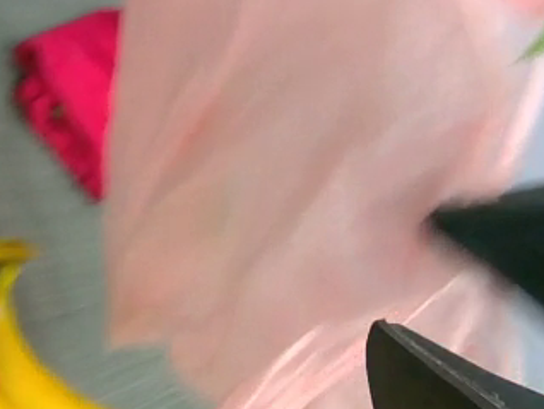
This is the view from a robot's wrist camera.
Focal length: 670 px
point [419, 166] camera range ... 0.28 m
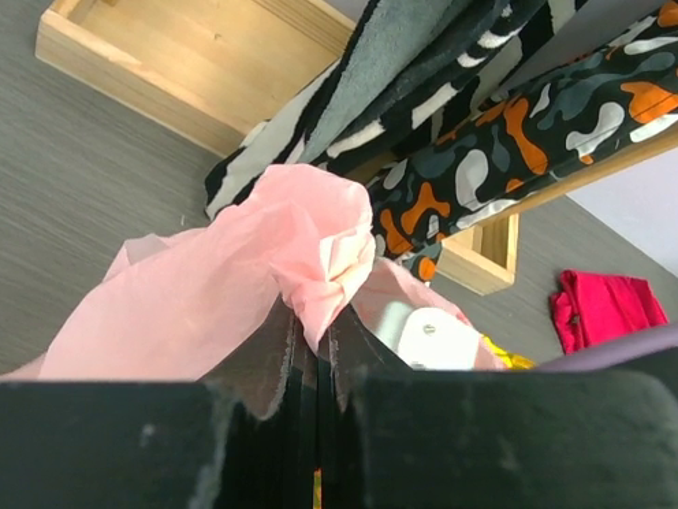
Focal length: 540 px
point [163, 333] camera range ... 0.17 m
